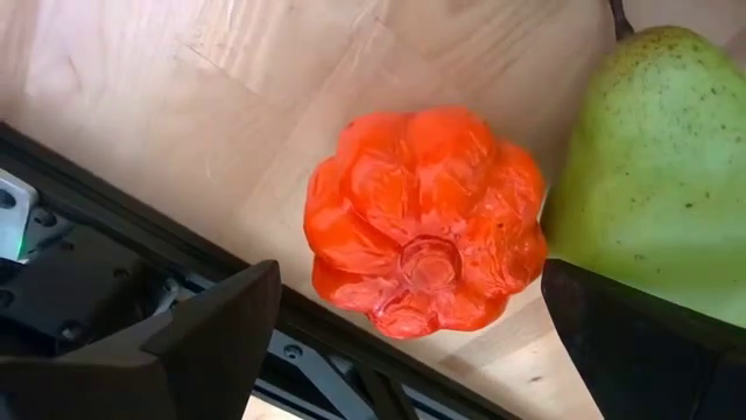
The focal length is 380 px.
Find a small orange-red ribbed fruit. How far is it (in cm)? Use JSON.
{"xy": [426, 222], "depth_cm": 9.4}
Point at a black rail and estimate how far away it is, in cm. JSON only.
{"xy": [105, 198], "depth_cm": 16.1}
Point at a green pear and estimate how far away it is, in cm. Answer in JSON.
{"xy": [664, 175], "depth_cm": 9.3}
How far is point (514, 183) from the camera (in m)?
0.10
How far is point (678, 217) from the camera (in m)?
0.09
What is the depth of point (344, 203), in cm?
9.7
